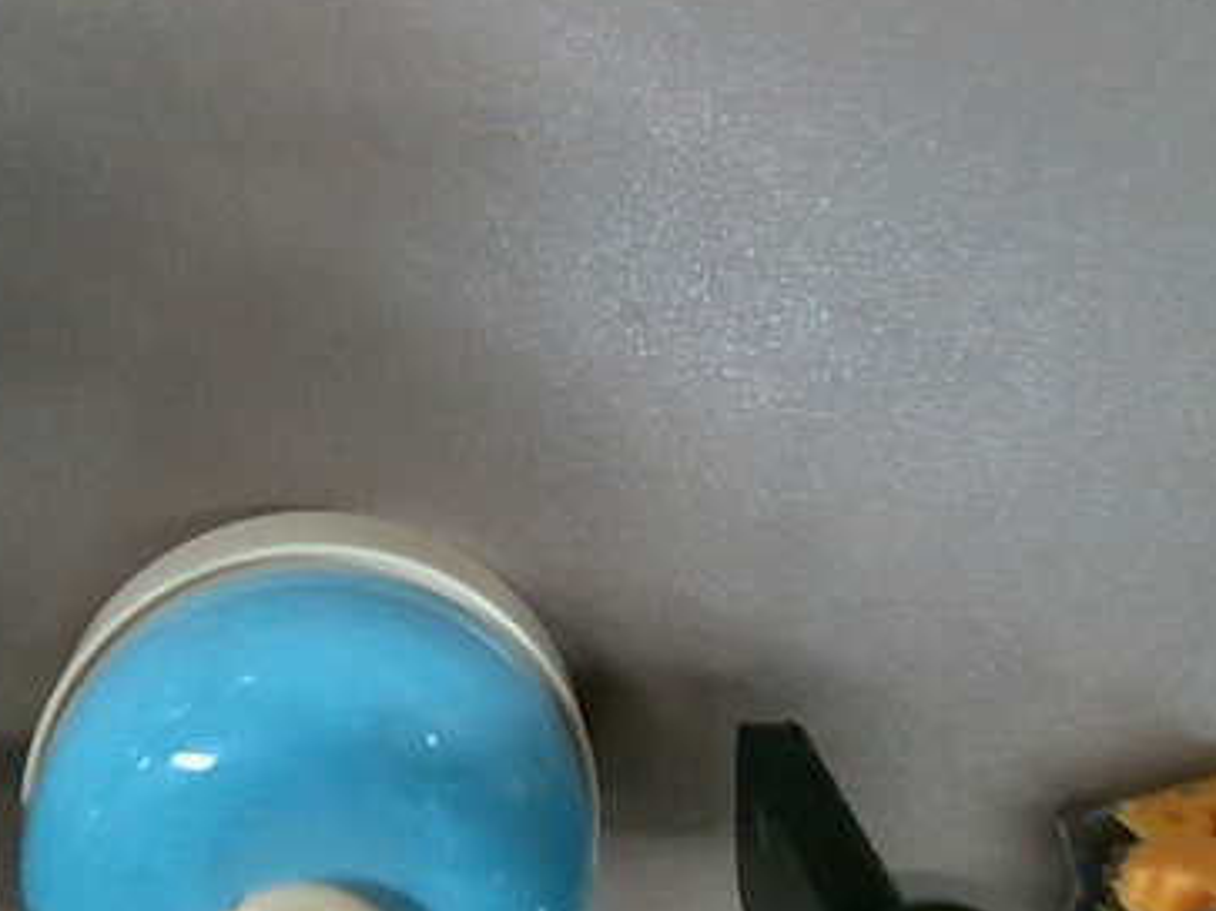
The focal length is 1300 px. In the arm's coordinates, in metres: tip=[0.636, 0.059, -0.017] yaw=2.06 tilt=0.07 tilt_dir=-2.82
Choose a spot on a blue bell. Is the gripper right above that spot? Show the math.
Blue bell: at (306, 808)
Going straight down, the gripper lands at: (354, 751)
Offset right in the picture ≈ -0.002 m
Offset up in the picture ≈ 0.015 m, ignoring height (the point only appears below the landing spot because of the viewpoint)
Picture right, in the arm's axes = (cos(yaw), sin(yaw)) = (cos(2.06), sin(2.06)) = (-0.470, 0.883)
Picture up, in the arm's axes = (-sin(yaw), cos(yaw)) = (-0.883, -0.470)
Move = offset right × picture right + offset up × picture up = -0.002 × (-0.470, 0.883) + 0.015 × (-0.883, -0.470) = (-0.012, -0.009) m
New position = tip + move = (0.636, 0.059) + (-0.012, -0.009) = (0.624, 0.050) m
Distance to move = √((-0.012)² + (-0.009)²) = 0.015 m
Lined up (within 0.02 m)? 0.015 < 0.02, so yes
